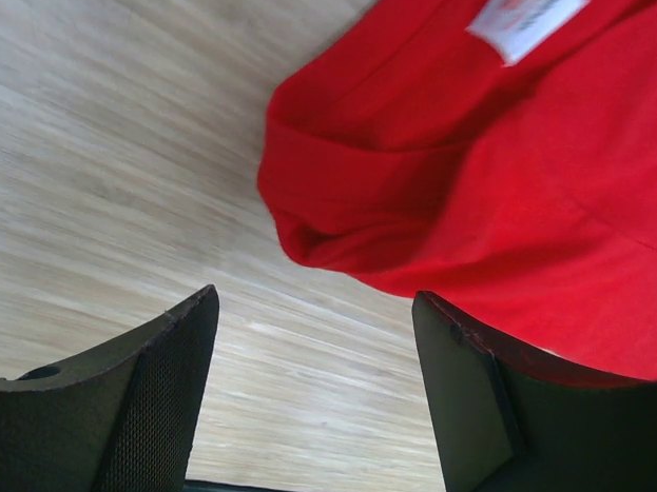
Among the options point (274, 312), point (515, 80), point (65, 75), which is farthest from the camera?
point (274, 312)

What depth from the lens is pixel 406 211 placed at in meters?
0.157

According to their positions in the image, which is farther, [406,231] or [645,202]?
[645,202]

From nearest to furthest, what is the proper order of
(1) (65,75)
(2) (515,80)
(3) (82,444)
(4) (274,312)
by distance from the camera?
(3) (82,444) < (1) (65,75) < (2) (515,80) < (4) (274,312)

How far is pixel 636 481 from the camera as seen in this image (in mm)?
51

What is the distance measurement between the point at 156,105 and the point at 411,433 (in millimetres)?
232

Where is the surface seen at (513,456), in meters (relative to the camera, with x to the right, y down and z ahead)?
(0.033, 0.038, 0.074)

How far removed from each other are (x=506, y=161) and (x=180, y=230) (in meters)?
0.123

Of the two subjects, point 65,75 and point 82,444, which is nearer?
point 82,444

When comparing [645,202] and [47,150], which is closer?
[47,150]

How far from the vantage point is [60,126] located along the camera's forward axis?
12.3 centimetres

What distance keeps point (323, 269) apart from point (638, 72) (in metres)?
0.137

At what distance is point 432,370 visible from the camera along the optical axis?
125 mm

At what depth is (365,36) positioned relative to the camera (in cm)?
12.6

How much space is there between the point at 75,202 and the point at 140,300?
0.045 meters

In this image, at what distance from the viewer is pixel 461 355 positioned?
10.1 cm

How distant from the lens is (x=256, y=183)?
145 millimetres

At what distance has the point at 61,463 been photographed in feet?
0.199

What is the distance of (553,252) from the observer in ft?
0.608

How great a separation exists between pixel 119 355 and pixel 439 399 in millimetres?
85

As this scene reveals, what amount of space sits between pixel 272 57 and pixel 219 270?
8.0 cm

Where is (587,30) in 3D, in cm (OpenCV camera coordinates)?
(8.8, -7.3, 13.9)

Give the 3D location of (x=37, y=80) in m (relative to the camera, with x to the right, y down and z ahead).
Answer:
(-0.082, -0.047, 0.115)
